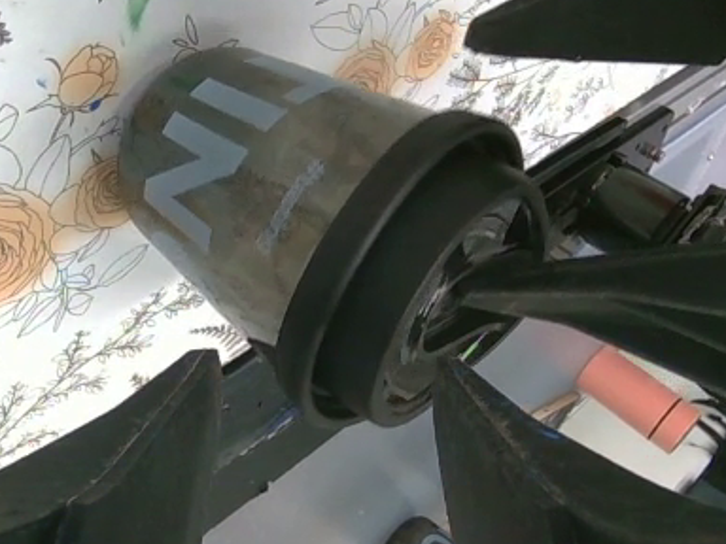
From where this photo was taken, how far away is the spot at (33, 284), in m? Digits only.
0.222

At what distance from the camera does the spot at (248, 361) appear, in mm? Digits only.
344

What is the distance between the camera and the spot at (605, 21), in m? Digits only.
0.194

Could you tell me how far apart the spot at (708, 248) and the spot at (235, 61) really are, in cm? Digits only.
13.3

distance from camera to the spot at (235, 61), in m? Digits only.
0.210

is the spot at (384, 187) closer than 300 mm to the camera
Yes

